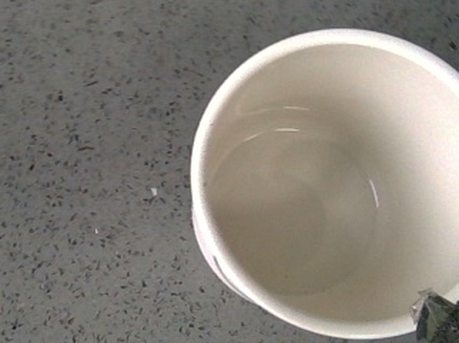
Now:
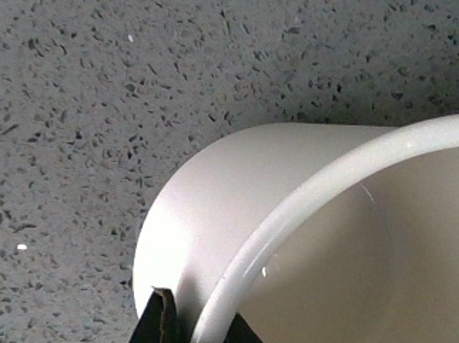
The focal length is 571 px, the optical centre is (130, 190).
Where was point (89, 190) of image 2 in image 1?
[135, 128]
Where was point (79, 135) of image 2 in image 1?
[136, 92]
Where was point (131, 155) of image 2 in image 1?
[168, 111]
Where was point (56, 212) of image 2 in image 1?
[110, 139]
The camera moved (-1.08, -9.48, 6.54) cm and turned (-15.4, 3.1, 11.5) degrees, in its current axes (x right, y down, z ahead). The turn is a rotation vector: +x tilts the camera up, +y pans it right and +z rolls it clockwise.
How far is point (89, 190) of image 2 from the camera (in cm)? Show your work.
Same point in image 1: (135, 128)
Lens distortion: small
Corrected for the turn = (135, 128) rotated by (15.4, -3.1, -11.5) degrees = (74, -32)
Parallax in y = -32 - 190 = -222 px
Pixels from centre = -32 - 190 = -222 px
Depth = (focal length * move down - pixels from centre * move ahead) / parallax = (571 * (-9.48) - (-222) * 6.54) / (-222) = (-5413.08 - (-1451.88)) / (-222) = -3961.2 / (-222) = 17.8 cm
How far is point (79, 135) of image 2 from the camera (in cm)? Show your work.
Same point in image 1: (136, 92)
Lens distortion: small
Corrected for the turn = (136, 92) rotated by (15.4, -3.1, -11.5) degrees = (66, -73)
Parallax in y = -73 - 135 = -208 px
Pixels from centre = -73 - 190 = -263 px
Depth = (focal length * move down - pixels from centre * move ahead) / parallax = (571 * (-9.48) - (-263) * 6.54) / (-208) = (-5413.08 - (-1720.02)) / (-208) = -3693.06 / (-208) = 17.8 cm
